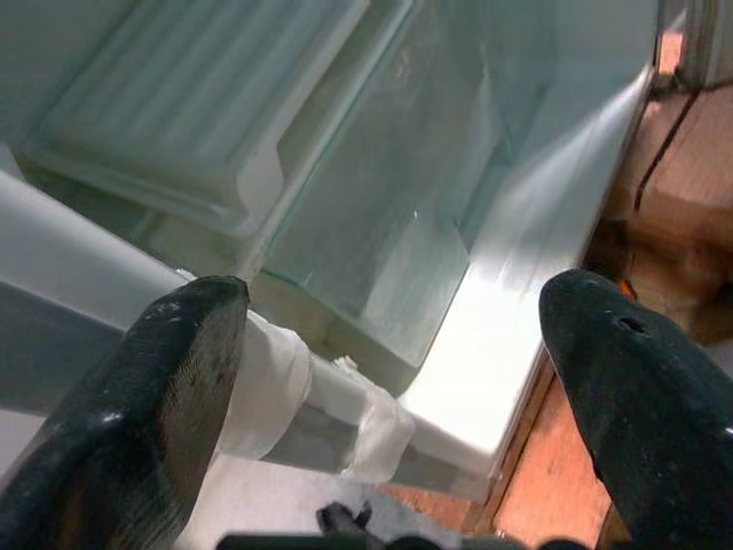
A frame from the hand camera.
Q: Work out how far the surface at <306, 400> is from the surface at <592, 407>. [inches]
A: 3.1
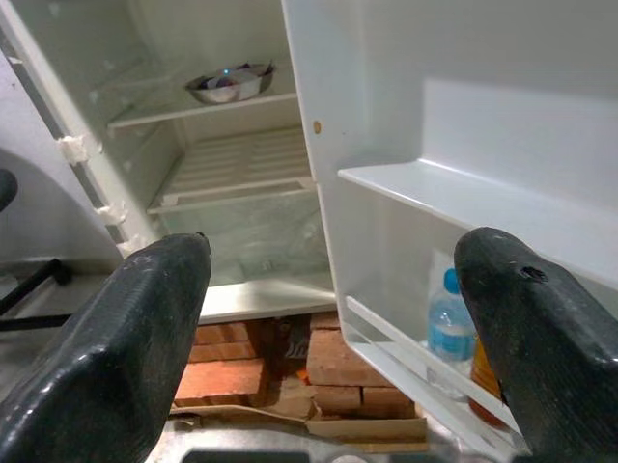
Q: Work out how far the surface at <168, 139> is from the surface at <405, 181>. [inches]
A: 25.7
